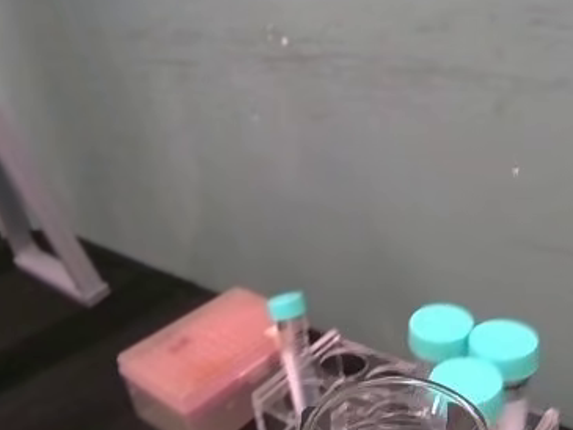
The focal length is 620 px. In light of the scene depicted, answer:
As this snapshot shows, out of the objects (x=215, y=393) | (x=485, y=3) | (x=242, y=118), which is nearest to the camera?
(x=215, y=393)

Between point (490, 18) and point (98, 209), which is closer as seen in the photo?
point (490, 18)

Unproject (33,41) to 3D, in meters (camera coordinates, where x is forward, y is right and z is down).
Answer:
(1.295, -0.509, -0.353)

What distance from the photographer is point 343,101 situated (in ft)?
2.57

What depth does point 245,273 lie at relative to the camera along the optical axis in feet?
3.59

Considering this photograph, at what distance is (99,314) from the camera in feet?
2.06

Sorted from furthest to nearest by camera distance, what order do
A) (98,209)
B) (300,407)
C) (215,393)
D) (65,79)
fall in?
(98,209) → (65,79) → (215,393) → (300,407)

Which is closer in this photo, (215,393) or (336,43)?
(215,393)

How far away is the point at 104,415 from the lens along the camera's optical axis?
48.7 centimetres

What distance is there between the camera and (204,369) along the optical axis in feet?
1.41

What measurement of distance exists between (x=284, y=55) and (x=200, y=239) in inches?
17.56

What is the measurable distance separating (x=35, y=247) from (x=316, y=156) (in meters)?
0.37

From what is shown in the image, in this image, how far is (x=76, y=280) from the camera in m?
0.64

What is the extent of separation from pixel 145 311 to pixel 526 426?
1.316 feet

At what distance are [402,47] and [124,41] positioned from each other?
1.846 ft

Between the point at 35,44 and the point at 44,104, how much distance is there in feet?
0.44

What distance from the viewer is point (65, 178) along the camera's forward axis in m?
1.45

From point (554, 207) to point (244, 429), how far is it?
403mm

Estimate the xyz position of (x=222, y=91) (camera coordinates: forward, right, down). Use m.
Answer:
(0.942, -0.095, -0.186)

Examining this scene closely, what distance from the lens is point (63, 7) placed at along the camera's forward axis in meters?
1.17

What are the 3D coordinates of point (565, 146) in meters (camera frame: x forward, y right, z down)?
(0.601, 0.283, -0.069)

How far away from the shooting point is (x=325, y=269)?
94.1 cm

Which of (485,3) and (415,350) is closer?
(415,350)
